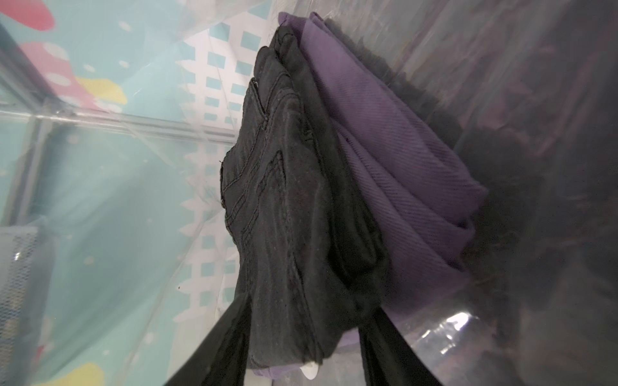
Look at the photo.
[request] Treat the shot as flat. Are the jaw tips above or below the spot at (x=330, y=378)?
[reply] above
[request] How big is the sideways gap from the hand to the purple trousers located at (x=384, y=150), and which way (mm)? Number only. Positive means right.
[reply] +40
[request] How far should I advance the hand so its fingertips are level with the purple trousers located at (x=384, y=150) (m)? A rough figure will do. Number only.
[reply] 0.04
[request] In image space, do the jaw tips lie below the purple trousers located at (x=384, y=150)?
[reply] yes
